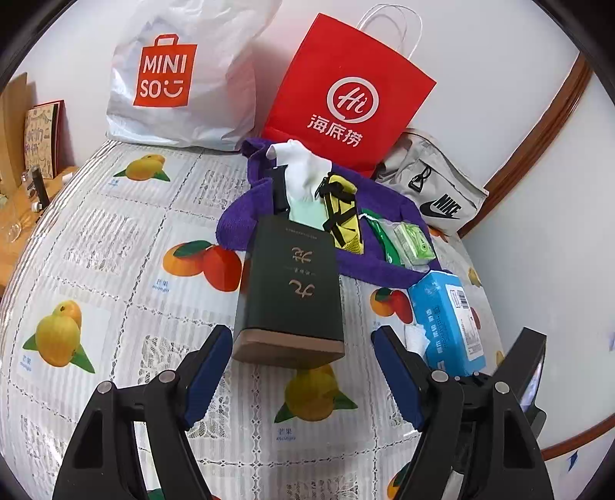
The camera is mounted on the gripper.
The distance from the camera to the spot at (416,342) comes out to 10.4 inches.
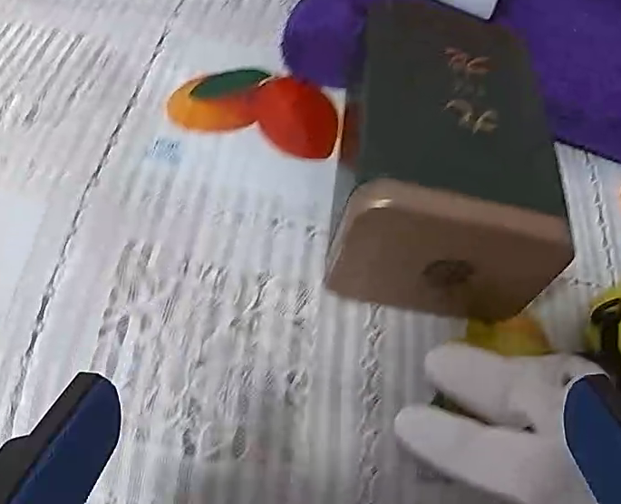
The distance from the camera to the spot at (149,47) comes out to 10.6 inches.
